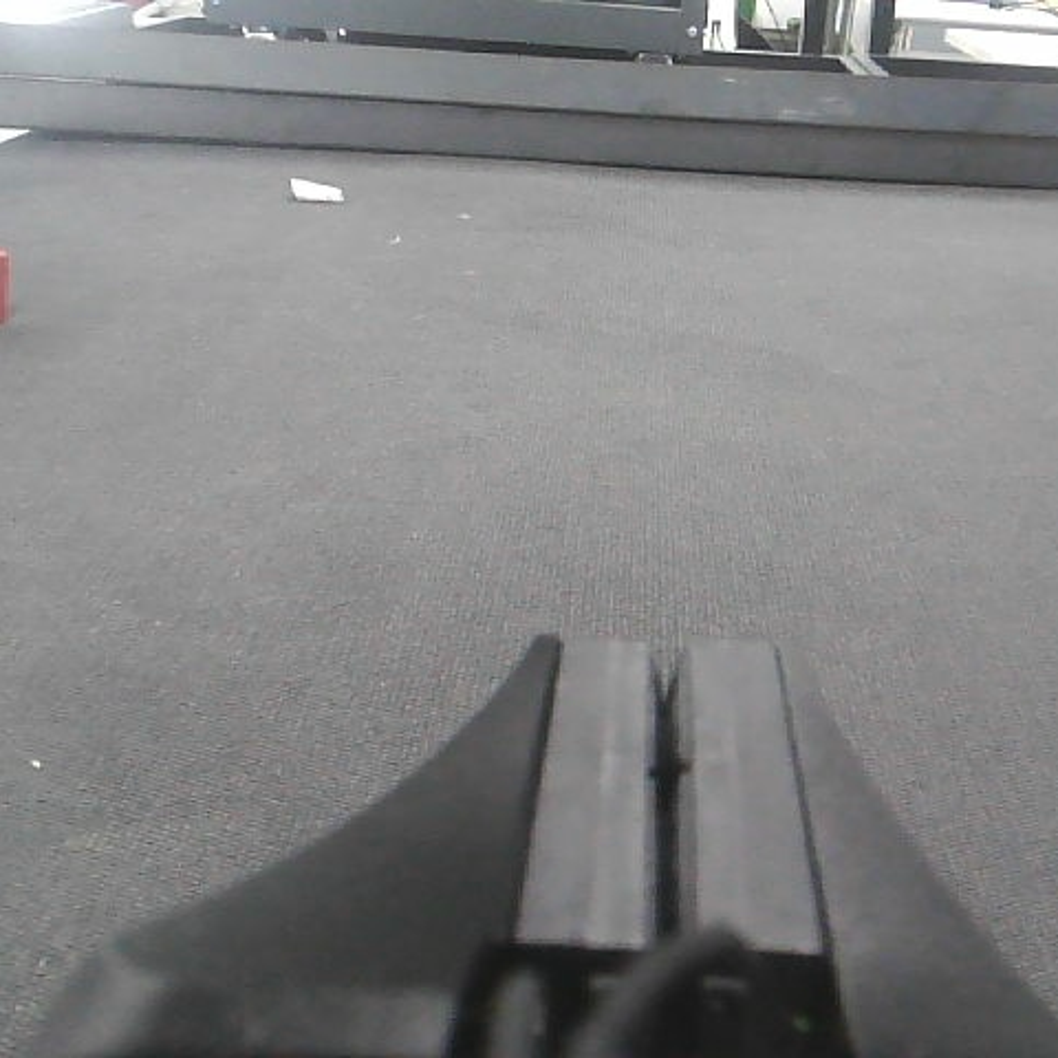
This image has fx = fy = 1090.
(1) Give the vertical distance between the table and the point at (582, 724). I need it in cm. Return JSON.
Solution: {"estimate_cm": 13.6}
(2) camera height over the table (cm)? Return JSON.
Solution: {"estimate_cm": 20.5}
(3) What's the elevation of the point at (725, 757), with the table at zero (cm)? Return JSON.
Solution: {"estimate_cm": 13.8}
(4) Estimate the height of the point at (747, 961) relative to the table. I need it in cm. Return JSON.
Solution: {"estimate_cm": 14.2}
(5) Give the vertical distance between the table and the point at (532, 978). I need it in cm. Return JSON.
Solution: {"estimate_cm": 14.2}
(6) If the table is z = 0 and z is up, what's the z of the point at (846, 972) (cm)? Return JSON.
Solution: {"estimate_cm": 14.5}
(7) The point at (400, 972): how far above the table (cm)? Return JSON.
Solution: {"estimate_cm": 15.0}
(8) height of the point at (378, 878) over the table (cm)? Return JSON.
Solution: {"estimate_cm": 14.5}
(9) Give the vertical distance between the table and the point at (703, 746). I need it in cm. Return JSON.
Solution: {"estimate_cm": 13.7}
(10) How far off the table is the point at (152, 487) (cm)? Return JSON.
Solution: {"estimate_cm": 0.0}
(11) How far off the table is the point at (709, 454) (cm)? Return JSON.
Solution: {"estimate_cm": 0.0}
